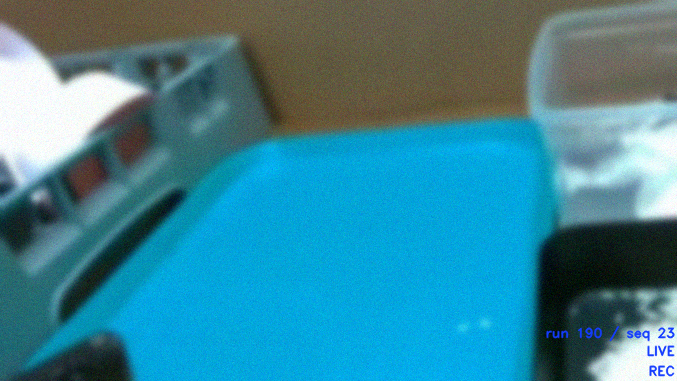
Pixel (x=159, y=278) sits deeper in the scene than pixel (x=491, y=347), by 15.3 cm.
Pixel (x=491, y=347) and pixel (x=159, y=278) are 25.8 cm apart.
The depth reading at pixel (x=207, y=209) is 57.1 cm.
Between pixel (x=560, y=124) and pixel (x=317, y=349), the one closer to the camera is pixel (x=560, y=124).
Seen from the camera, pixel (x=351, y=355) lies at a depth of 37.5 cm.
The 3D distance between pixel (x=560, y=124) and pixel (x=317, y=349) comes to 18.6 cm.
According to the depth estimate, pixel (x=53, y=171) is 46.2 cm from the camera.
